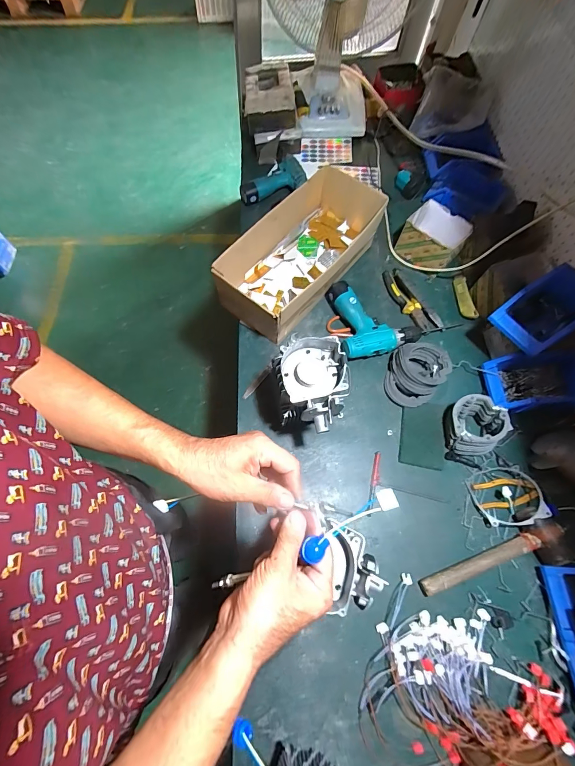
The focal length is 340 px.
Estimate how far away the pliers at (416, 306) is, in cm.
84.7
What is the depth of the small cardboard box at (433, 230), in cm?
87.3
